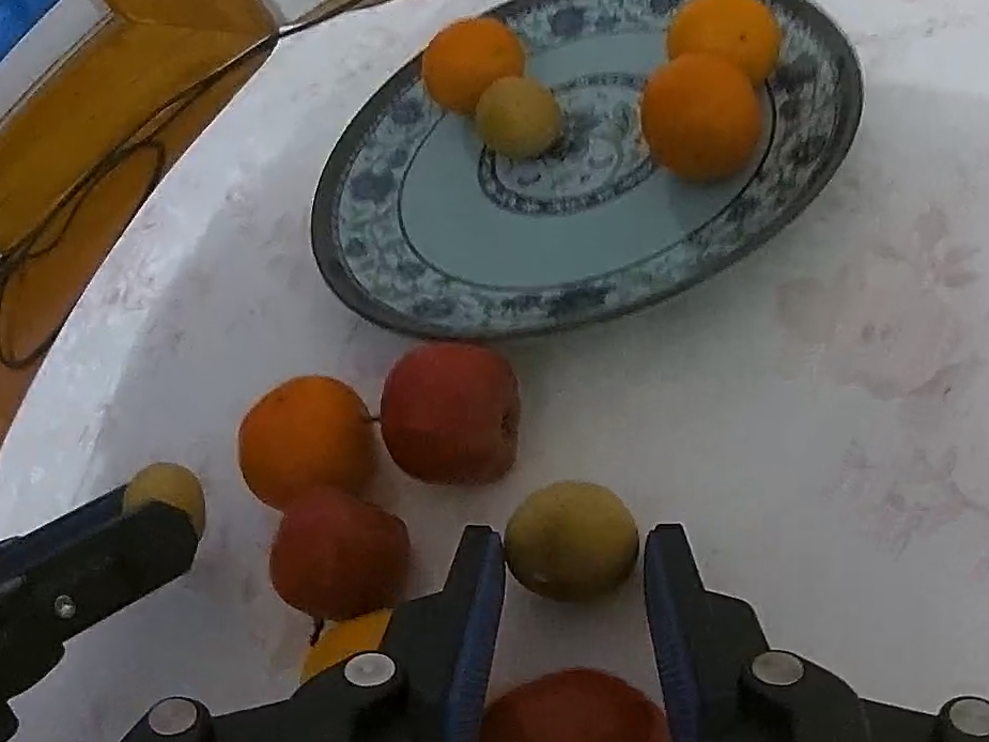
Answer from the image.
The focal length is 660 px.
For the blue patterned plate at pixel (435, 234) to end up at the orange at pixel (696, 104), does it shift right or left?
right
Is the red fruit at pixel (453, 398) closer to the camera or farther from it than the blue patterned plate at pixel (435, 234)?
closer
In terms of the image's left and right, which way does the orange at pixel (696, 104) go to reach the red fruit at pixel (453, 398)?
left
Please say whether the red fruit at pixel (453, 398) is too wide for gripper fingers that open to 4.1 cm. (yes/no)
no
To get to the red fruit at pixel (453, 398), does the blue patterned plate at pixel (435, 234) need to travel up or down in the frame?
down
Is the red fruit at pixel (453, 398) located up or down from the orange at pixel (696, 104), as seen in the picture?
down
